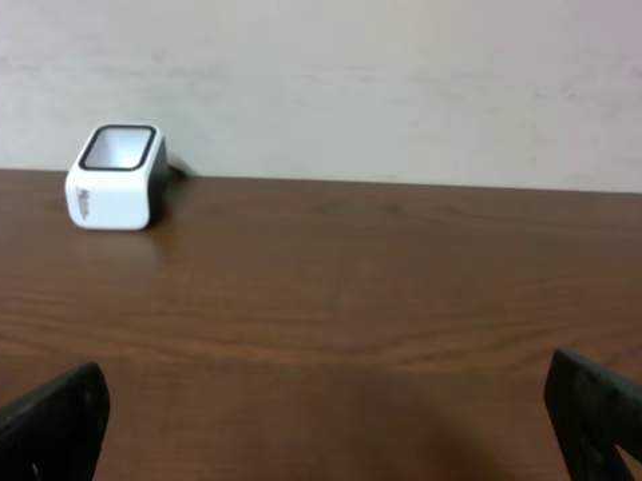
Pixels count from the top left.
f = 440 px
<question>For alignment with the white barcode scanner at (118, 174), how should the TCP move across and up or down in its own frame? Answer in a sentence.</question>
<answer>The alignment correction needed for the white barcode scanner at (118, 174) in the end effector's frame is 8.2 inches to the left and 2.1 inches down.</answer>
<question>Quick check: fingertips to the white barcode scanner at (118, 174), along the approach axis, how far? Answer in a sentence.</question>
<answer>Along the tool axis, the white barcode scanner at (118, 174) sits beyond the tool tip by 14.2 inches.</answer>
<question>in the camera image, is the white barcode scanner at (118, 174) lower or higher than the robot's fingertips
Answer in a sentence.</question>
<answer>In the camera image, the white barcode scanner at (118, 174) appears higher than the robot's fingertips.</answer>
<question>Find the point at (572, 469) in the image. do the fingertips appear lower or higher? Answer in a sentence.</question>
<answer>The fingertips are higher in the image.</answer>
